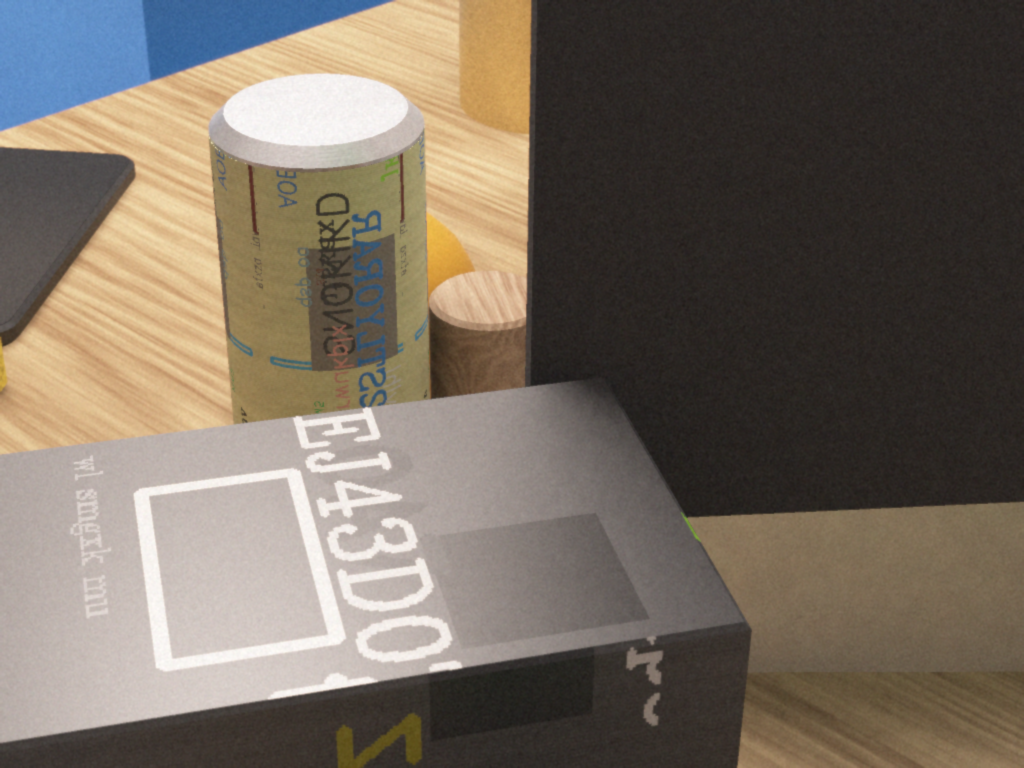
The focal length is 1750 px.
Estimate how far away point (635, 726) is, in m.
0.223
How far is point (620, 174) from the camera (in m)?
0.259
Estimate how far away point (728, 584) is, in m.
0.440
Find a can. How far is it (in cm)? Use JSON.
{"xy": [321, 246], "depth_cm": 41.9}
